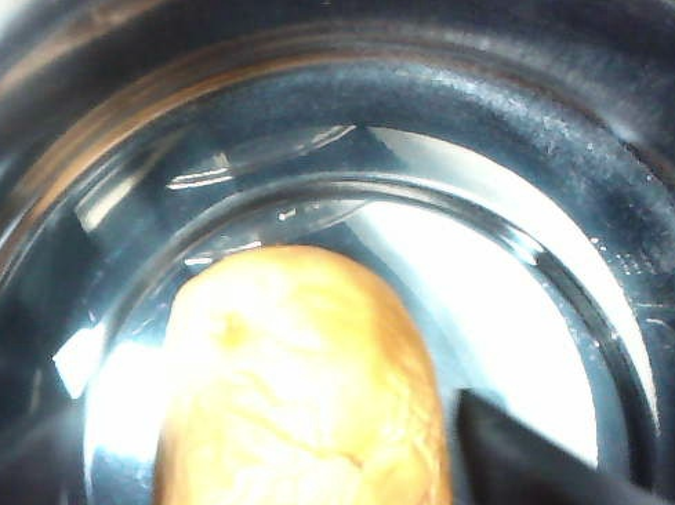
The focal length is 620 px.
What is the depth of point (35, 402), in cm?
14.6
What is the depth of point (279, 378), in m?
0.094
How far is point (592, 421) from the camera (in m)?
0.143
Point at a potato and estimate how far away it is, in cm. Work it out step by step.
Pixel: (304, 476)
Edge pixels: (166, 420), (441, 420)
Span in pixels = 441 − 166 = 275 px
Physical span ≈ 4.3 cm
Distance from the camera = focal length × physical span / span in pixels = 620 × 4.3 / 275 = 9.7 cm
